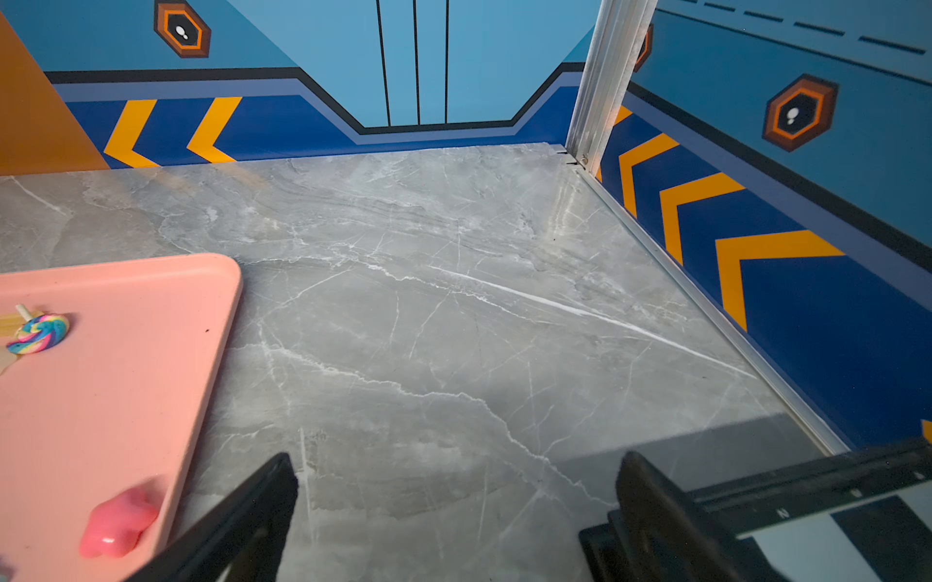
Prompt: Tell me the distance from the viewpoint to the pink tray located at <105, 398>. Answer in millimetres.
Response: 179 mm

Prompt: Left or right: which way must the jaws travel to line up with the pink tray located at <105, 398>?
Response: left

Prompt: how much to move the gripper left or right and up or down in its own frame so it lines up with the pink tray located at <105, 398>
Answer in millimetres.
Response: left 193 mm; down 45 mm

